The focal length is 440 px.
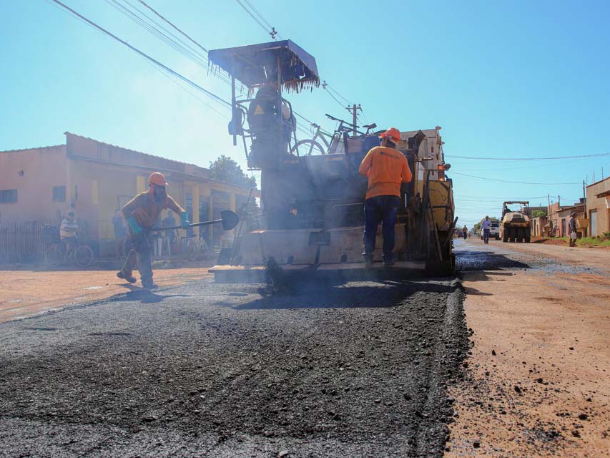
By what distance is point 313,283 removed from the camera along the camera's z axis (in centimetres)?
537

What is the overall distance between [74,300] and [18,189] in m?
14.8

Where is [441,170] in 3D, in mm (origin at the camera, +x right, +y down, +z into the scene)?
(1916, -819, 6283)

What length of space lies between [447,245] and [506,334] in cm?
381

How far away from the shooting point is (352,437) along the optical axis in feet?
4.78

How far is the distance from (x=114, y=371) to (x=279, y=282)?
9.45 feet

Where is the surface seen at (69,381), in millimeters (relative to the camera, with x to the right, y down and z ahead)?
(-1101, 708, 2054)

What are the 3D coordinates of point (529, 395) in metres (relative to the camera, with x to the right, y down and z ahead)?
(0.91, 0.68, 1.82)

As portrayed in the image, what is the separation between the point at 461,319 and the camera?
123 inches

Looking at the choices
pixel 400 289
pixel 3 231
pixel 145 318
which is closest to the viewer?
pixel 145 318

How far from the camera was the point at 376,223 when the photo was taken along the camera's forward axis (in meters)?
5.54

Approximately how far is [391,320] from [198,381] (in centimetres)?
151

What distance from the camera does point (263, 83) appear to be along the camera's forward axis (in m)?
7.38

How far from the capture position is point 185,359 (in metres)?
2.31

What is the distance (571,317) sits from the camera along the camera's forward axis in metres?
3.31

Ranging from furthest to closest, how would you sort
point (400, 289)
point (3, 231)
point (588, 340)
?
1. point (3, 231)
2. point (400, 289)
3. point (588, 340)

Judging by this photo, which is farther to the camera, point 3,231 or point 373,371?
point 3,231

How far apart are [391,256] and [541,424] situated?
12.5 ft

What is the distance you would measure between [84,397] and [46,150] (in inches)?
676

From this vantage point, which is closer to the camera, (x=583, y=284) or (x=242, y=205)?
(x=583, y=284)

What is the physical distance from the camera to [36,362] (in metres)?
2.36

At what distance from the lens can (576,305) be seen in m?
3.81

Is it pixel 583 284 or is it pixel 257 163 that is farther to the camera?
pixel 257 163
